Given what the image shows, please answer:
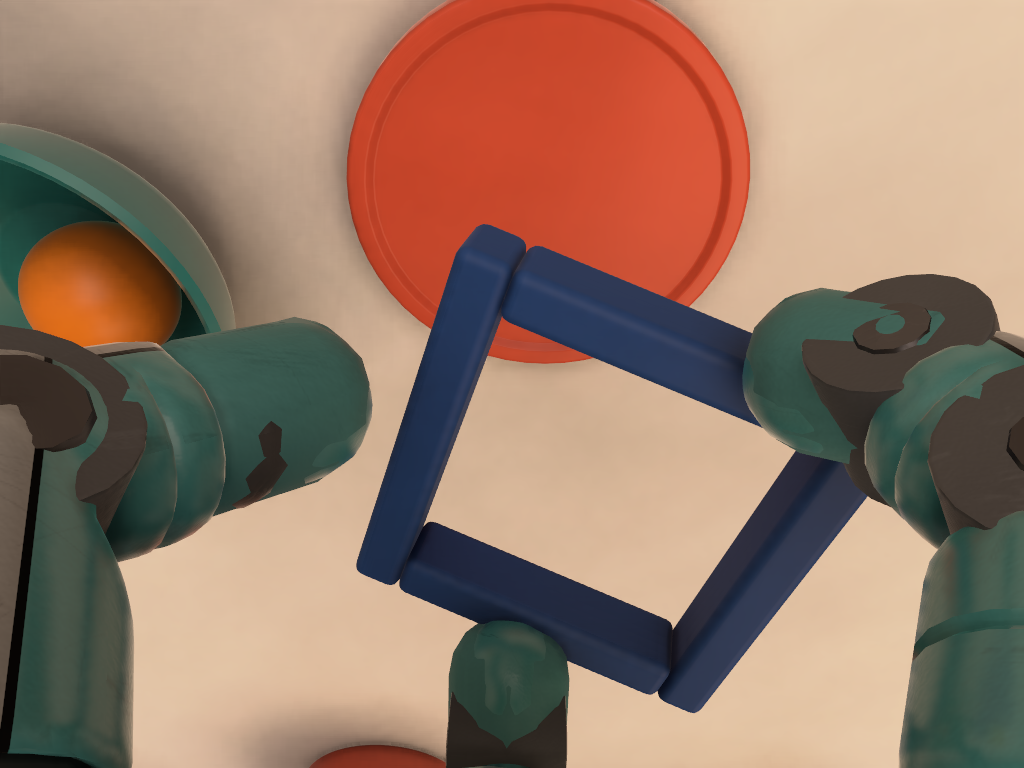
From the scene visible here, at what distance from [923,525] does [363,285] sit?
178 mm

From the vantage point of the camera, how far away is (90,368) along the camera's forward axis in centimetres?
8.0

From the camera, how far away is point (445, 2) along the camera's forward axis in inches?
7.25

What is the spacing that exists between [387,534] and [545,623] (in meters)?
0.034

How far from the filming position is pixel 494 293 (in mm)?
117

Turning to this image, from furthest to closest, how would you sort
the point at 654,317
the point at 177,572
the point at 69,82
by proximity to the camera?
the point at 177,572 > the point at 69,82 > the point at 654,317

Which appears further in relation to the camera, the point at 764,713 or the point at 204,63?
the point at 764,713

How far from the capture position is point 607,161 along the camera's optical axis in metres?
0.201

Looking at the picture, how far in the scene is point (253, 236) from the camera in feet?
0.734

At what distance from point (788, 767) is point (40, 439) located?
15.82 inches

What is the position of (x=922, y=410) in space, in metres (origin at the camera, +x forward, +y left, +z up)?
(0.082, -0.043, -0.003)

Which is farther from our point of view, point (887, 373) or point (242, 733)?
point (242, 733)

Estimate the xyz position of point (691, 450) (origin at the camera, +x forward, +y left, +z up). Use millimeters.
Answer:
(266, -60, -22)

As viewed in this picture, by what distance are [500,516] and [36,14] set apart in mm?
201

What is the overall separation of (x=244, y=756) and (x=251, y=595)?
0.416 ft

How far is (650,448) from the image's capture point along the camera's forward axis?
0.266 meters

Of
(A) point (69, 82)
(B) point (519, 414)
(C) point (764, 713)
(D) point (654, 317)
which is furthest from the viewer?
(C) point (764, 713)

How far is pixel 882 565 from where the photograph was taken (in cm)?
29.7

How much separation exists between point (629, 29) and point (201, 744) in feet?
1.226

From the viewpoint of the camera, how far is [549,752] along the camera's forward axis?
0.138m

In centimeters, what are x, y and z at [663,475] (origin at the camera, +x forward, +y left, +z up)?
(27.3, -5.2, -3.2)

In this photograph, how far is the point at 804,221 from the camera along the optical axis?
21.7 cm

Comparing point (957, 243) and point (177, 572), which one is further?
point (177, 572)
